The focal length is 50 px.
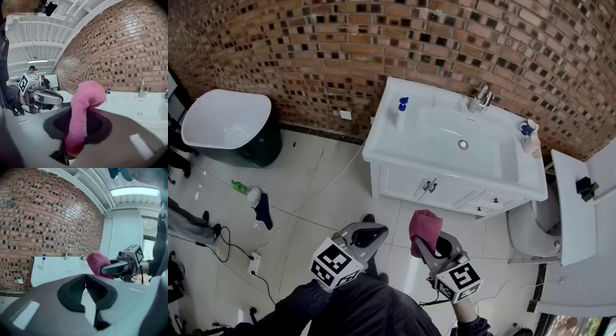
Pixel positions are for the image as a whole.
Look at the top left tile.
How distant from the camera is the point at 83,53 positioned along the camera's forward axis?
3.651ft

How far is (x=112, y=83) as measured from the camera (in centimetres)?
77.7

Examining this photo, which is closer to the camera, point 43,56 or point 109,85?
point 109,85

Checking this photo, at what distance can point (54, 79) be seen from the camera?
3037 mm

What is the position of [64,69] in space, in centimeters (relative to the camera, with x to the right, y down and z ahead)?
(-87.4, -67.8, 207.0)

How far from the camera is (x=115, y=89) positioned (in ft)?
2.433

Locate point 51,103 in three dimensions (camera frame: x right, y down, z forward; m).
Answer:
(-0.108, 0.066, 0.138)

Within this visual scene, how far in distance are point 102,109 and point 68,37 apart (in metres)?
2.621

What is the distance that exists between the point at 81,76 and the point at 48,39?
2.211 metres

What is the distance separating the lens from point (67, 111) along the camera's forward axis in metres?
0.082

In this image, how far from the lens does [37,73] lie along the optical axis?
3.552 metres

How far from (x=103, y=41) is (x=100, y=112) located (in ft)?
3.512

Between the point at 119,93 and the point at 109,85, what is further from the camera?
the point at 109,85

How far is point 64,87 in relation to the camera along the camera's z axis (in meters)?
2.355

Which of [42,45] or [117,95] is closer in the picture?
[117,95]

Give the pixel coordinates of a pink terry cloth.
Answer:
(84,105)

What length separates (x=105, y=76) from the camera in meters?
0.838

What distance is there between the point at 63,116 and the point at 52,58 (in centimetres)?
425.7
